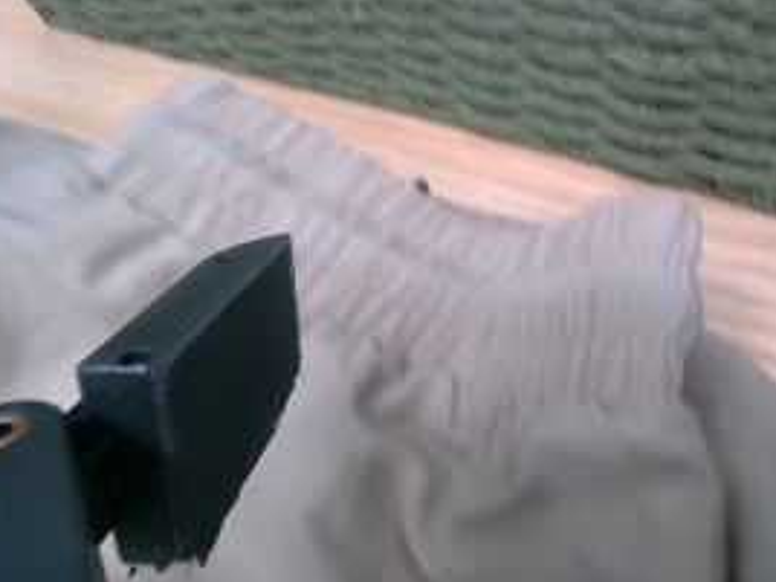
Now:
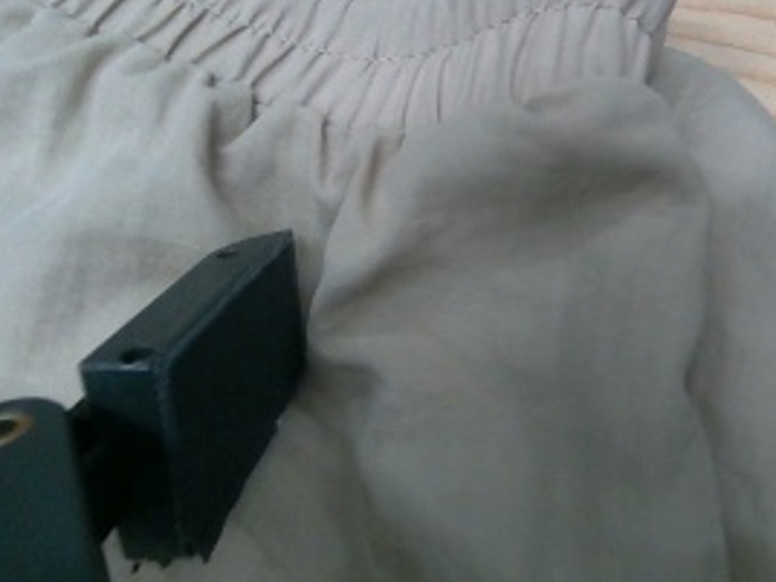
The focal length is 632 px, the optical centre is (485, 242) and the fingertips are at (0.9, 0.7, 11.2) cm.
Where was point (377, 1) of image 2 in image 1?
[490, 288]
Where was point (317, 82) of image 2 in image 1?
[447, 350]
